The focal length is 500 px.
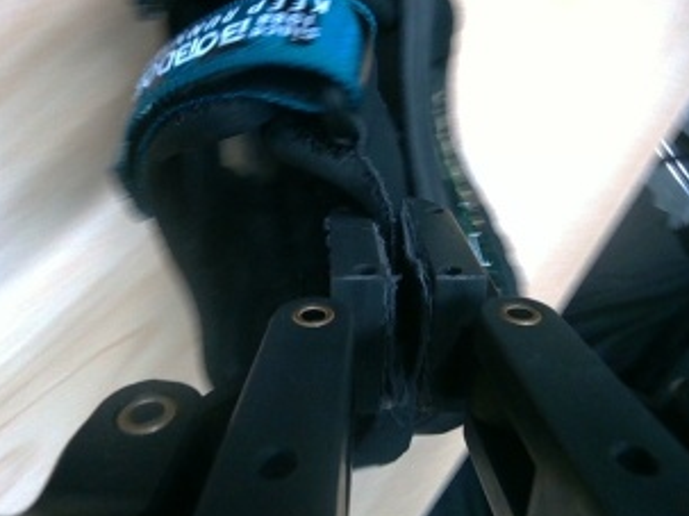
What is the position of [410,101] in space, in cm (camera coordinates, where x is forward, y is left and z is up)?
(11.5, -1.6, 3.7)

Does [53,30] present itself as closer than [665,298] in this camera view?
Yes

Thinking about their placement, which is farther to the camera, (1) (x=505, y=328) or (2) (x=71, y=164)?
(2) (x=71, y=164)

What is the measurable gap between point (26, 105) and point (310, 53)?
111mm

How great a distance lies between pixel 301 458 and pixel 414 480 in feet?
0.504

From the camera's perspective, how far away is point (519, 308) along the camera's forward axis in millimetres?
78

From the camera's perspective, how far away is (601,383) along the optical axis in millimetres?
62

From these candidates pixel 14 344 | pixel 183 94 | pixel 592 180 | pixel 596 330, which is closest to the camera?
pixel 183 94

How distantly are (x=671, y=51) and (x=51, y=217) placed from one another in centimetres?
30.4

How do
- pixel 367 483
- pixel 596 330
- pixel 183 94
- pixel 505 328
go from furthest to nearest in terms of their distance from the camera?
pixel 596 330
pixel 367 483
pixel 183 94
pixel 505 328

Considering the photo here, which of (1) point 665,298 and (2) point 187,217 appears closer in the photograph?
(2) point 187,217

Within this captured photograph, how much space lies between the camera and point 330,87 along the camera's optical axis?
0.094 m

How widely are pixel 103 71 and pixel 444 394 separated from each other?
0.489 ft

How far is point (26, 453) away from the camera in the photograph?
147 mm

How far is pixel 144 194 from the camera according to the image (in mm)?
114

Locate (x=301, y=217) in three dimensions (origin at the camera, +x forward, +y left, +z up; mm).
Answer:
(106, 9, 9)

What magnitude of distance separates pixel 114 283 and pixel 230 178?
0.075m

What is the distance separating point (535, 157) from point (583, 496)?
19.7 centimetres

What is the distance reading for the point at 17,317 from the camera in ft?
0.489

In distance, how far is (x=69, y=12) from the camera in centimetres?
16.0

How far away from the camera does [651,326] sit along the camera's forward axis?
0.313 metres

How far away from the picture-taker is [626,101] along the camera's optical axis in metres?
0.245

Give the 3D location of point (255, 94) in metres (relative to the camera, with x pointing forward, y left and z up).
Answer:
(0.094, 0.017, 0.031)
